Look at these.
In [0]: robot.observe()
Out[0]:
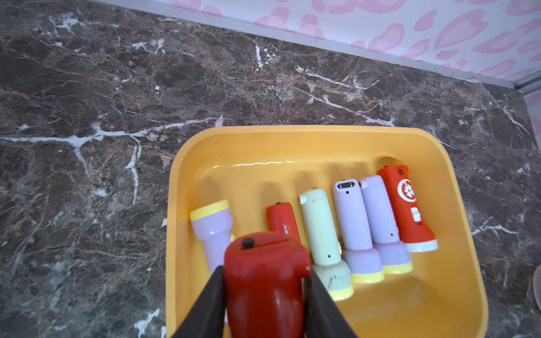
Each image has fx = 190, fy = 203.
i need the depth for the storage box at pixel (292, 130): 21.4 centimetres.
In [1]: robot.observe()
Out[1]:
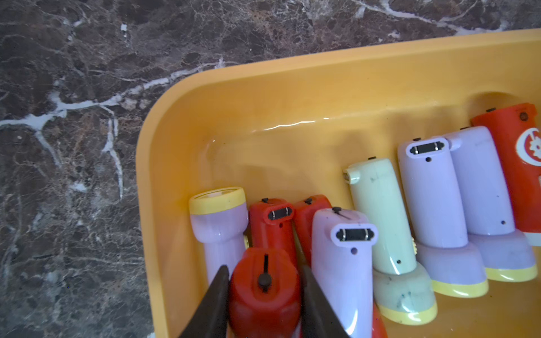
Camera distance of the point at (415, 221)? 16.7 centimetres.
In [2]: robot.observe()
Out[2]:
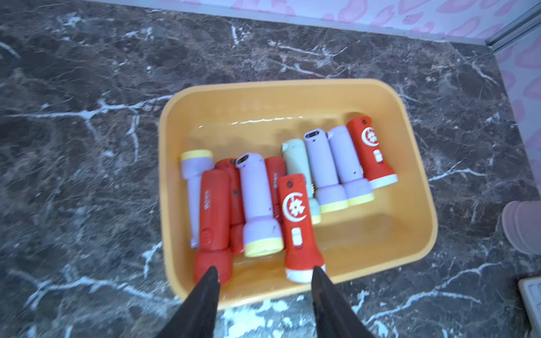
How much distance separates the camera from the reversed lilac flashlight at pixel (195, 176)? 25.6 centimetres.
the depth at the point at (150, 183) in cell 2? 28.1 centimetres.
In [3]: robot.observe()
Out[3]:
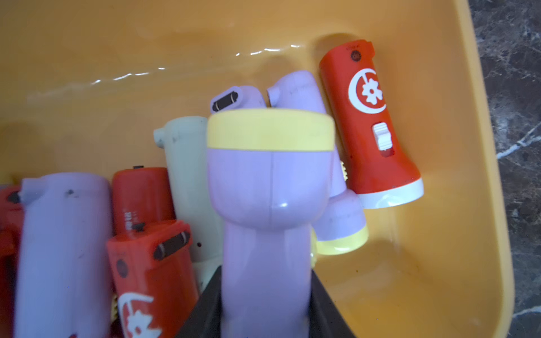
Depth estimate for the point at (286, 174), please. 6.1 centimetres.
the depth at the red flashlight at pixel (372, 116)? 13.4 centimetres.
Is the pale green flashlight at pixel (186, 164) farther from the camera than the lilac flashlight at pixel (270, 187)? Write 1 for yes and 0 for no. 1
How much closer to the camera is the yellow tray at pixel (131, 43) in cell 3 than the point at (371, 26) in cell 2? 29.9 centimetres.
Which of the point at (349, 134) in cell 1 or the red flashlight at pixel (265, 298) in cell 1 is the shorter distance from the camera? The red flashlight at pixel (265, 298) in cell 1.
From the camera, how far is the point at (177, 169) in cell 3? 11.9 centimetres.
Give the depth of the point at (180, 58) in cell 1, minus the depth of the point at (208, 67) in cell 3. 3.2 centimetres.
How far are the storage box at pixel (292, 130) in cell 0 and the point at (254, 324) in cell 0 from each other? 17.7 centimetres.
